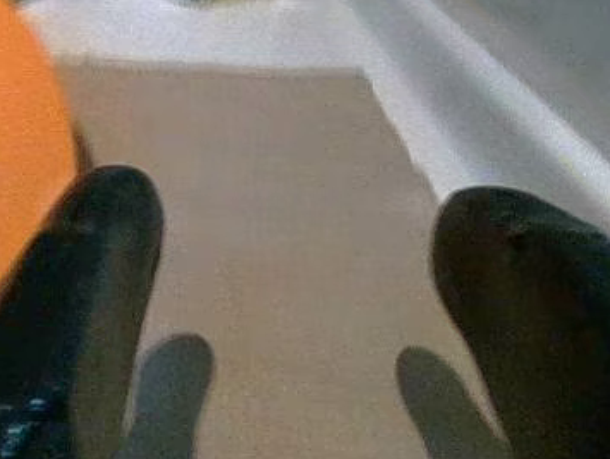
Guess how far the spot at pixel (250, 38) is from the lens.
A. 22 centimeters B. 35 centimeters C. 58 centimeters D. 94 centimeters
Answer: B. 35 centimeters
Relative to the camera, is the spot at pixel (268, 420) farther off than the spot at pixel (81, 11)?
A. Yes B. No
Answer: B. No
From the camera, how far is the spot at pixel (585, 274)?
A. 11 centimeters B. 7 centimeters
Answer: B. 7 centimeters
